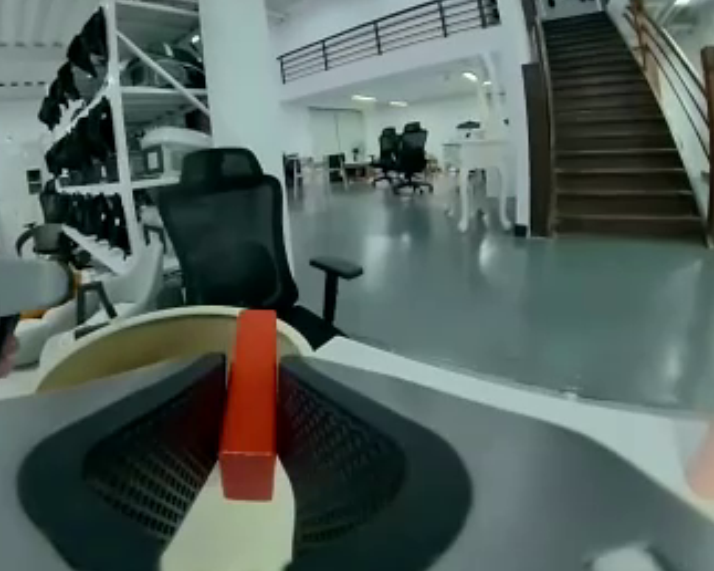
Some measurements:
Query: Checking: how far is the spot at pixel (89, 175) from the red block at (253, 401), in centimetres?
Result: 225.5 cm or so.
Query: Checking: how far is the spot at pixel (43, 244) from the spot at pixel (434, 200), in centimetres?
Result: 434.6 cm or so.
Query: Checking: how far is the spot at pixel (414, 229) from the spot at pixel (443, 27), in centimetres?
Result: 415.6 cm or so.
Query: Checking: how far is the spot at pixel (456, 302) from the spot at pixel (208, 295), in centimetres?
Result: 129.5 cm or so.
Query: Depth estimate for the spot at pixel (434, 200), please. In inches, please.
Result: I'd estimate 161.9 in.
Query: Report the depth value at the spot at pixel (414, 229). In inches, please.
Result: The depth is 123.9 in.
